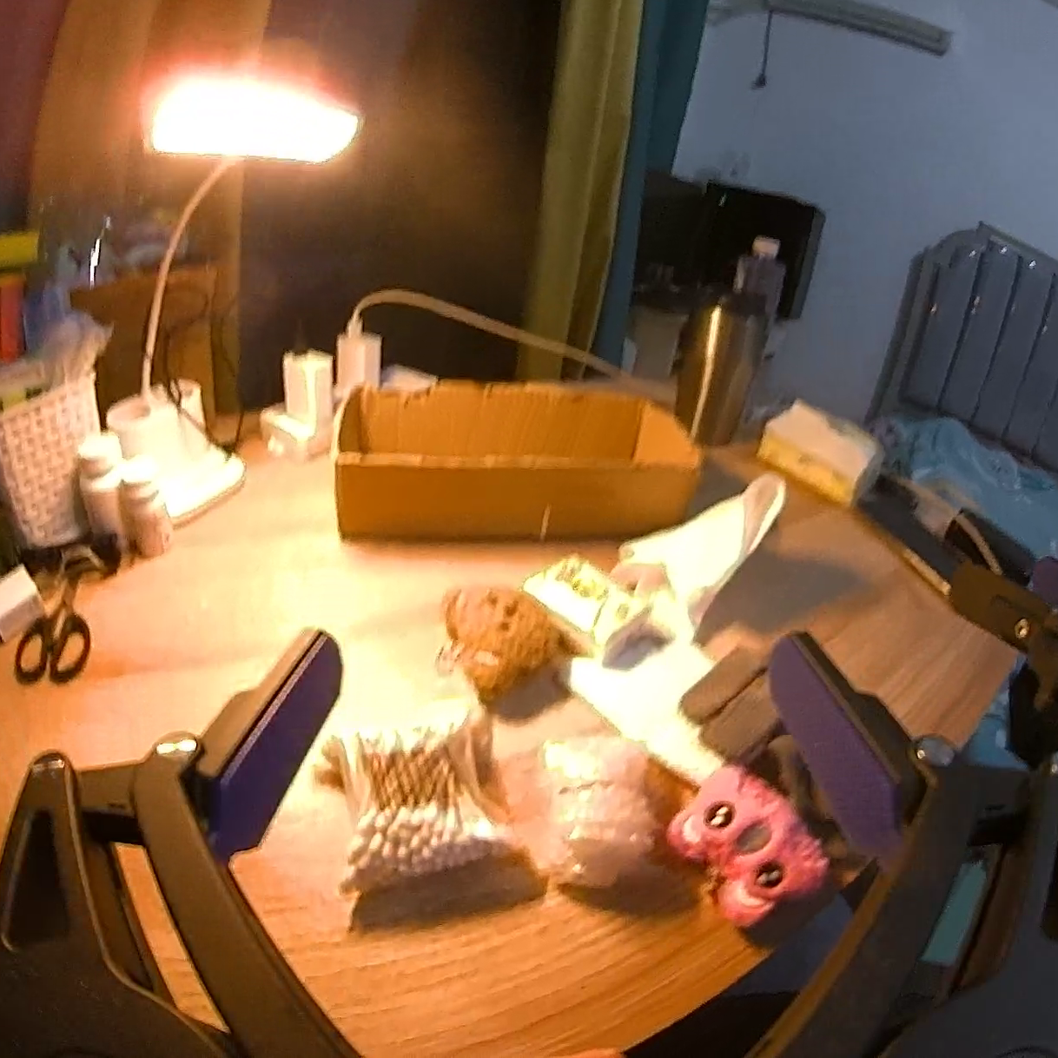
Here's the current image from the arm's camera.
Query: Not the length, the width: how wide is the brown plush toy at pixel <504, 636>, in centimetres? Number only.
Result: 6.2
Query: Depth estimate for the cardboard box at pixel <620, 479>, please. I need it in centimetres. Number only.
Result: 36.4
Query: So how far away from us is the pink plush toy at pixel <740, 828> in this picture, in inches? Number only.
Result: 7.1
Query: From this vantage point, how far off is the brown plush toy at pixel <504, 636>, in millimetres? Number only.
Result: 265
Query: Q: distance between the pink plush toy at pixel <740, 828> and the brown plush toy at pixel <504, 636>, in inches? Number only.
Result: 5.9
